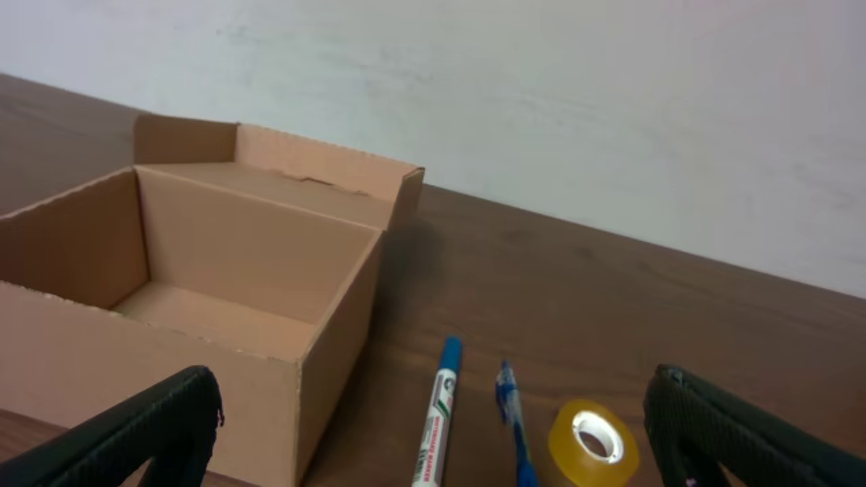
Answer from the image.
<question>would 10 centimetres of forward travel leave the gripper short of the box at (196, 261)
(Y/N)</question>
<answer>Y</answer>
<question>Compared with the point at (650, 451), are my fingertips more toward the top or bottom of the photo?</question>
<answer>top</answer>
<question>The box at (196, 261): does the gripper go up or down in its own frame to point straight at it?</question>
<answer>down</answer>
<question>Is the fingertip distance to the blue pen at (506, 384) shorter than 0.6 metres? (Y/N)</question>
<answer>Y</answer>
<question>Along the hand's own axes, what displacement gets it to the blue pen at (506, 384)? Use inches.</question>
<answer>right 2.2 inches; down 6.3 inches; forward 7.0 inches</answer>
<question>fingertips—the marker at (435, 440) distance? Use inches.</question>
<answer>about 7.6 inches</answer>
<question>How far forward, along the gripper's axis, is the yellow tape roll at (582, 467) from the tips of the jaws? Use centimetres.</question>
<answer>about 11.7 centimetres</answer>
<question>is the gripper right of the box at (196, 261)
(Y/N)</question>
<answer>Y</answer>
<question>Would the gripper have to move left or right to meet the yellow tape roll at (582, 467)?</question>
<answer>right</answer>
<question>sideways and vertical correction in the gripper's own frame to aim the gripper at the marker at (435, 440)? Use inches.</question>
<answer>right 0.1 inches; down 5.9 inches</answer>
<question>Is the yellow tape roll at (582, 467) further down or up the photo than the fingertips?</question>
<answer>down</answer>
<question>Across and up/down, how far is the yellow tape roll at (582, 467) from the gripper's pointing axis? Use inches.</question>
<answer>right 3.7 inches; down 6.7 inches</answer>
